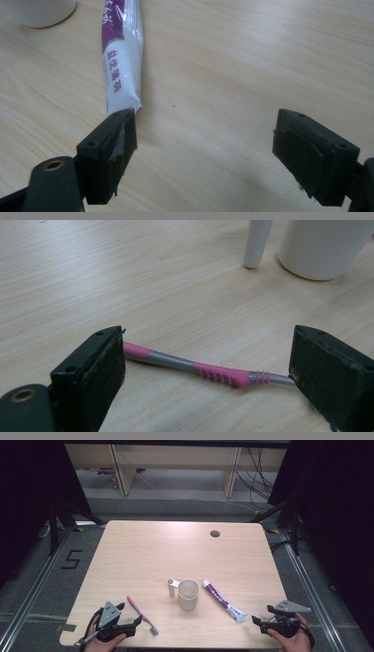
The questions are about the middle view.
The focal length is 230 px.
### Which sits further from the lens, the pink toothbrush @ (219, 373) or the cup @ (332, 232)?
cup

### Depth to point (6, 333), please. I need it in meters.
0.175

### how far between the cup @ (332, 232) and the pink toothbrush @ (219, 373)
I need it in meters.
0.149

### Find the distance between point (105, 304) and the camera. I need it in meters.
0.196

